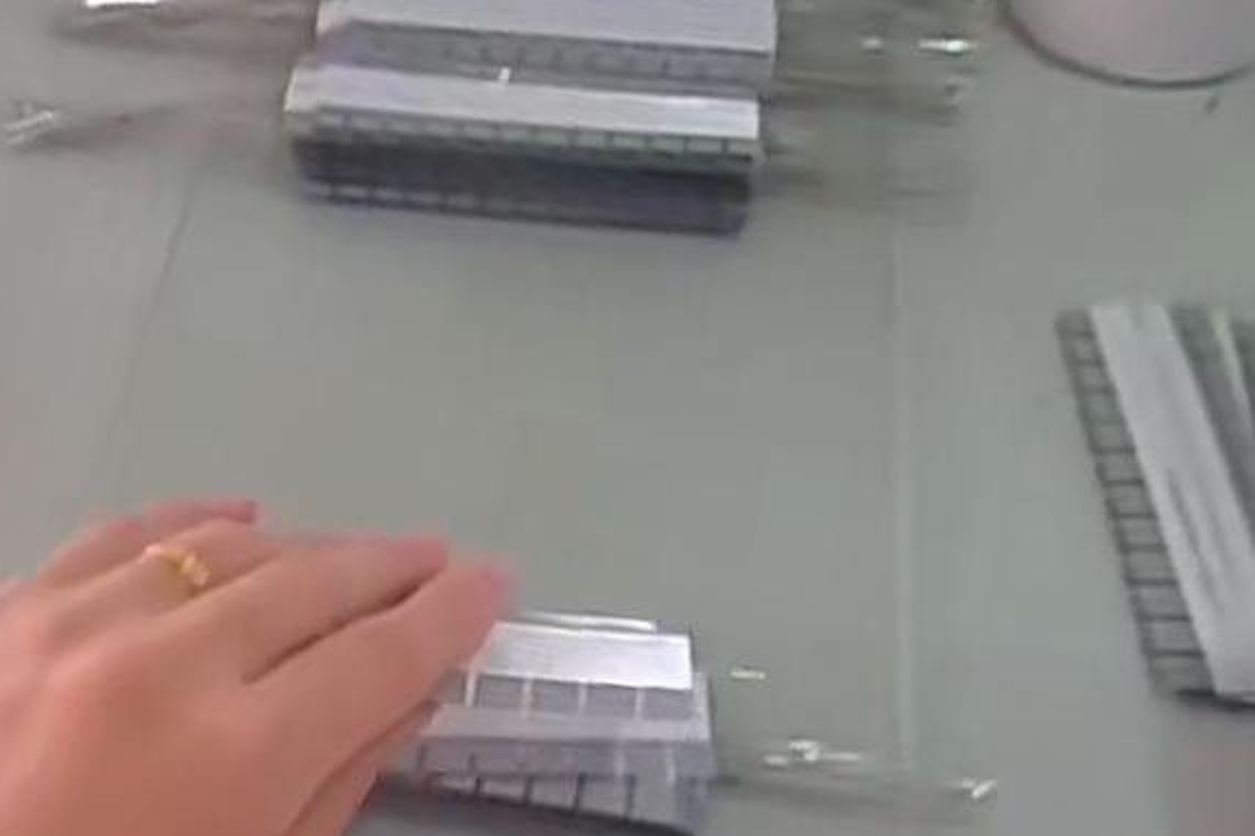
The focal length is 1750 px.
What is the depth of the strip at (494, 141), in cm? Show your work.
Edges: (282, 122), (759, 165)
True size ≈ 13.8 cm
Apparent size = √((759 − 282)² + (165 − 122)²) = 479 px
Distance = focal length × true size ÷ apparent size = 1750 × 13.8 ÷ 479 = 50.4 cm
